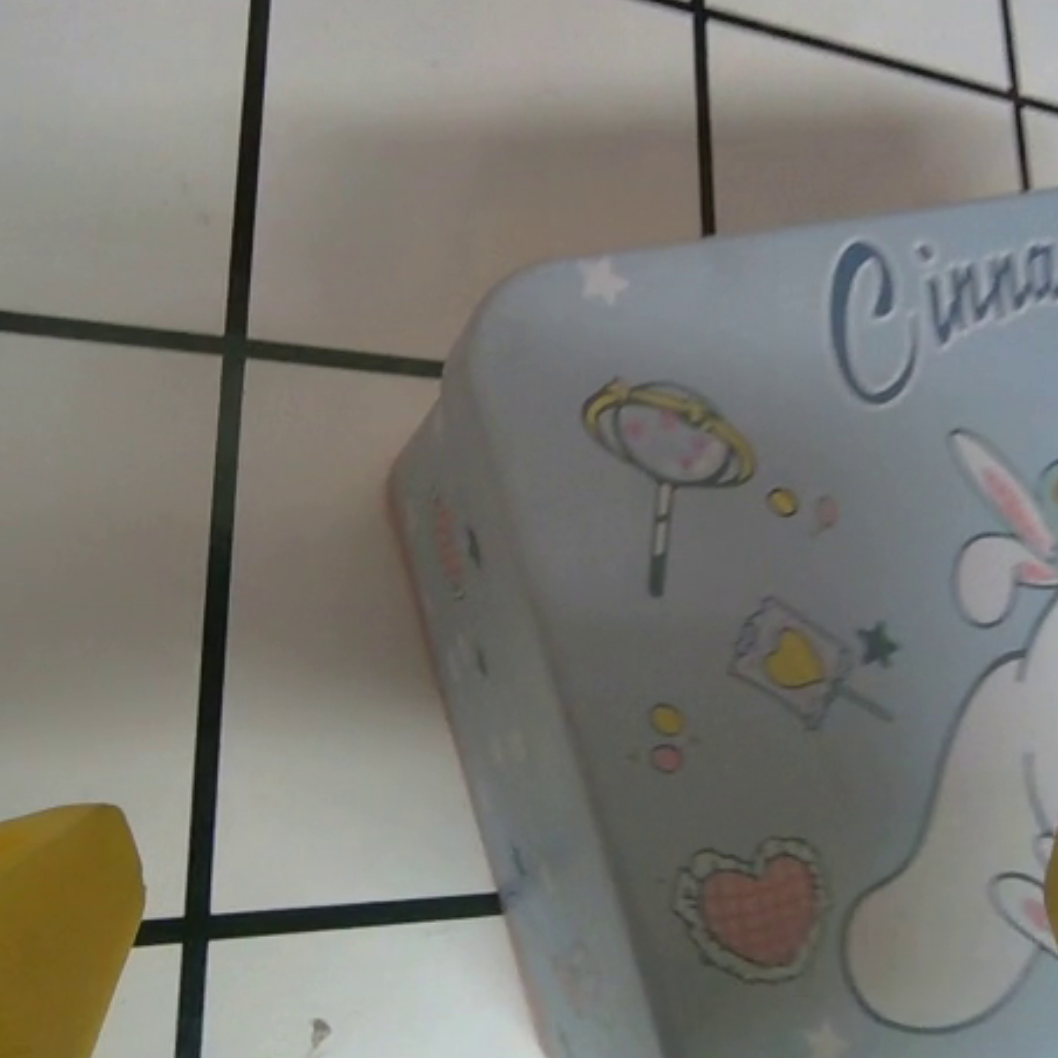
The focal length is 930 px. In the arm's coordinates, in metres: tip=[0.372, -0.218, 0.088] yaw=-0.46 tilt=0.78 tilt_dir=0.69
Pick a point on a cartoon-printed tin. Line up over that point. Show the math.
Cartoon-printed tin: at (848, 548)
Where the gripper would land: (556, 839)
Gap right in the picture ~ 0.036 m
Gap up in the picture ~ 0.035 m
Picture right, in the arm's axes = (cos(yaw), sin(yaw)) = (cos(-0.46), sin(-0.46)) = (0.896, -0.444)
Picture up, in the arm's axes = (-sin(yaw), cos(yaw)) = (0.444, 0.896)
Move = gap right * picture right + gap up * picture up = 0.036 * (0.896, -0.444) + 0.035 * (0.444, 0.896) = (0.048, 0.015) m
Target = tip + move = (0.372, -0.218) + (0.048, 0.015) = (0.420, -0.203) m
Length of the move = sqrt(0.048**2 + 0.015**2) = 0.050 m
Lined up already (within 0.02 m)? 0.050 >= 0.02, so no
